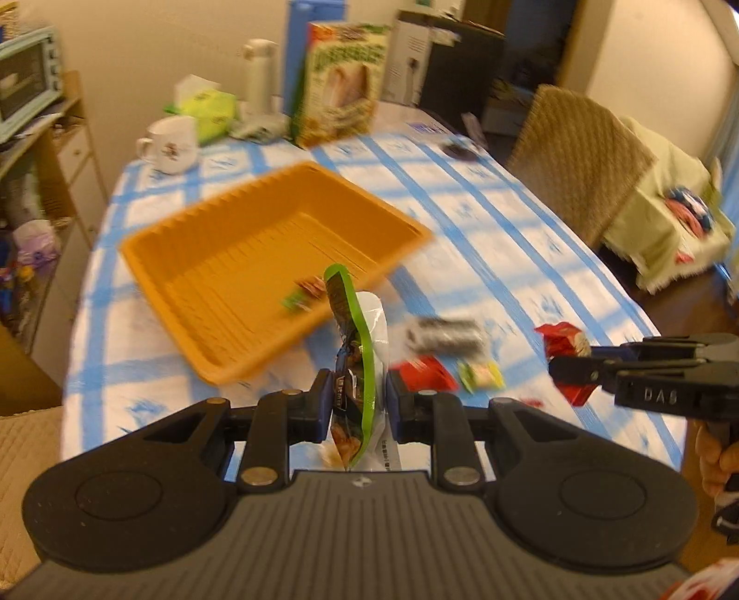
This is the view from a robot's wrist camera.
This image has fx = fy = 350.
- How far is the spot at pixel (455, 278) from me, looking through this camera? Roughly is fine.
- 42 centimeters
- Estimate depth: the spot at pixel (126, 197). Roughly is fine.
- 44 centimeters
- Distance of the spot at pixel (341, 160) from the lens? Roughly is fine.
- 58 centimeters
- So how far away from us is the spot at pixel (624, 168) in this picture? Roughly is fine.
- 72 centimeters
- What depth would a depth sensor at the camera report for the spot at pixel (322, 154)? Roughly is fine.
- 59 centimeters
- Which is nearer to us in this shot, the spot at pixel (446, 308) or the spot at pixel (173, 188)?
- the spot at pixel (446, 308)
